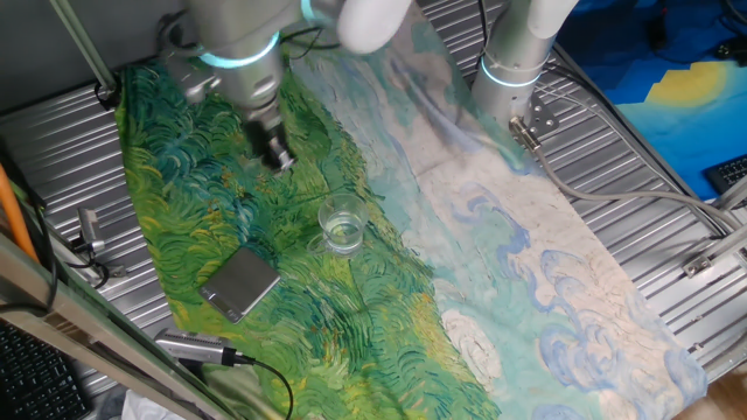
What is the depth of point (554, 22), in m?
0.945
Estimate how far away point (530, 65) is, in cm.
103.4
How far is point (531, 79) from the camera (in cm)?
108.1
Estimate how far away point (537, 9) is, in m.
0.895
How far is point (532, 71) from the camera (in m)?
1.055
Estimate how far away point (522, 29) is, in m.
0.959
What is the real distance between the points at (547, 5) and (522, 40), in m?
0.098
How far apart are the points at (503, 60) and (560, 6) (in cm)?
15.4
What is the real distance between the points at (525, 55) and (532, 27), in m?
0.071
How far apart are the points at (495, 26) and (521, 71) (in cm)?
10.1
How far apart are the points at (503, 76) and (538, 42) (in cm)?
10.4
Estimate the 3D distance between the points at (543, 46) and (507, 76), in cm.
9.2
